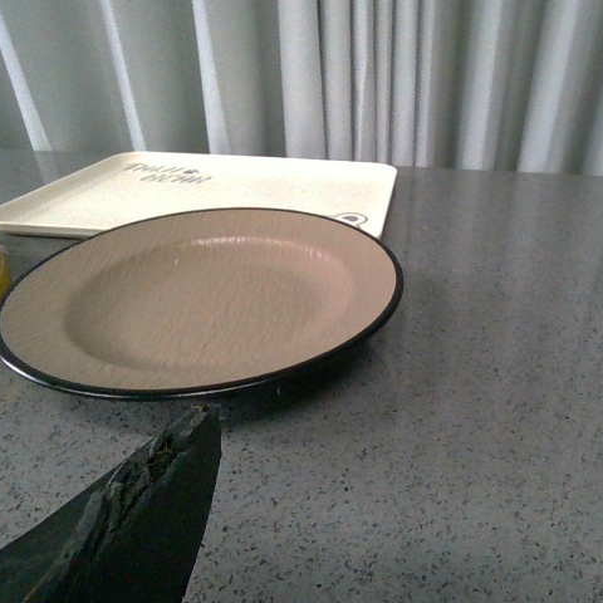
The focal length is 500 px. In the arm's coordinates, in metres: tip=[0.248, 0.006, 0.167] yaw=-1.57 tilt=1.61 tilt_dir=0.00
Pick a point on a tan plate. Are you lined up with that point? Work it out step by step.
Tan plate: pixel (177, 295)
Going straight down, the gripper lands: below the image
Error right in the image ~ -0.139 m
Error up in the image ~ 0.219 m
Image right, in the arm's axes = (cos(yaw), sin(yaw)) = (cos(-1.57), sin(-1.57)) = (0.001, -1.000)
Image up, in the arm's axes = (-sin(yaw), cos(yaw)) = (1.000, 0.001)
Move = error right * image right + error up * image up = -0.139 * (0.001, -1.000) + 0.219 * (1.000, 0.001) = (0.219, 0.139) m
New position = tip + move = (0.248, 0.006) + (0.219, 0.139) = (0.467, 0.145) m
Distance to move = sqrt(0.219**2 + 0.139**2) = 0.259 m
Lined up (within 0.02 m)? 0.259 >= 0.02, so no
